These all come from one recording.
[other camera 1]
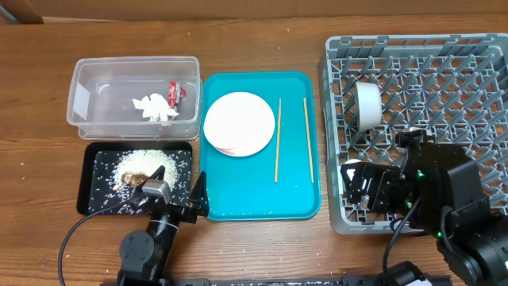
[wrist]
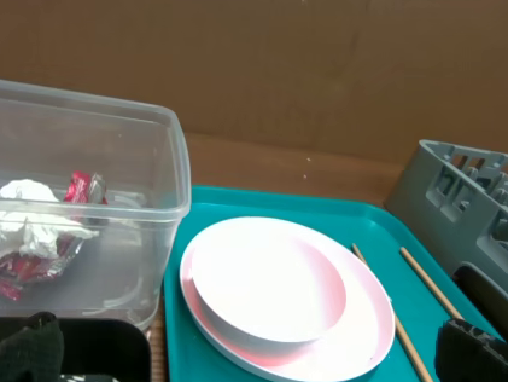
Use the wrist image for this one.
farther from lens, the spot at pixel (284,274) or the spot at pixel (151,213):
the spot at pixel (284,274)
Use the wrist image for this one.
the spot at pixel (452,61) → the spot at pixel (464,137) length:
6.3 inches
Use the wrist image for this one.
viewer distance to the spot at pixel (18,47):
19.9 inches
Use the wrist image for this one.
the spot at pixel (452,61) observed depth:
25.6 inches
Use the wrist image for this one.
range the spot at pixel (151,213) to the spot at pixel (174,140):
4.4 inches
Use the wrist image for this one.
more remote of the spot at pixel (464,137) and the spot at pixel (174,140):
the spot at pixel (464,137)
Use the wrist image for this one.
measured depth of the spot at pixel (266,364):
10.6 inches
